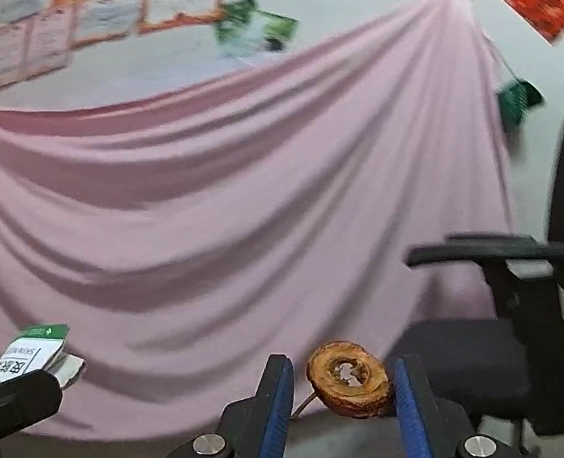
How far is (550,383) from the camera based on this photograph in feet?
1.345

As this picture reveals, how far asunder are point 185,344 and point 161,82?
2.452 ft

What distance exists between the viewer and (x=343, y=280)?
3.427 feet

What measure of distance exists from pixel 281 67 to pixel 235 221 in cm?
45.1

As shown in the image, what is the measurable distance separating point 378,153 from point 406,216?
18.5 centimetres

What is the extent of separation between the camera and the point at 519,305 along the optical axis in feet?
1.417

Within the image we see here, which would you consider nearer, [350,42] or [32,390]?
[32,390]

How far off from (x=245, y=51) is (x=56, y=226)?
29.13 inches

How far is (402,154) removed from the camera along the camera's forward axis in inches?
42.30

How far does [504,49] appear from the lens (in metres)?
1.147

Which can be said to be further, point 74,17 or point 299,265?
point 74,17

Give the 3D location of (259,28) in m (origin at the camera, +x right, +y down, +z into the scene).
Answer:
(-0.083, -0.607, 1.161)

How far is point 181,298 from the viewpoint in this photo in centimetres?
105.6

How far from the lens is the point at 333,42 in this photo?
3.681ft

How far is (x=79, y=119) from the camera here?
108.5 centimetres

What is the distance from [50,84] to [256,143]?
0.753m

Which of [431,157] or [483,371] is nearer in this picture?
[483,371]

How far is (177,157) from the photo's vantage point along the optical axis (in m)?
1.084

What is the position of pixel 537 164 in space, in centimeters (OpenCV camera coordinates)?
(79.1, -21.7, 111.8)

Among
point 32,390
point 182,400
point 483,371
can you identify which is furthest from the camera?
point 182,400

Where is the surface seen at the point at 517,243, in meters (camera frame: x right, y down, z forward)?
(0.270, 0.014, 0.426)

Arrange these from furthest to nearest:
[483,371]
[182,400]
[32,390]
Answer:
[182,400] > [483,371] > [32,390]

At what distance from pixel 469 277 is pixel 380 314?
26.5 centimetres
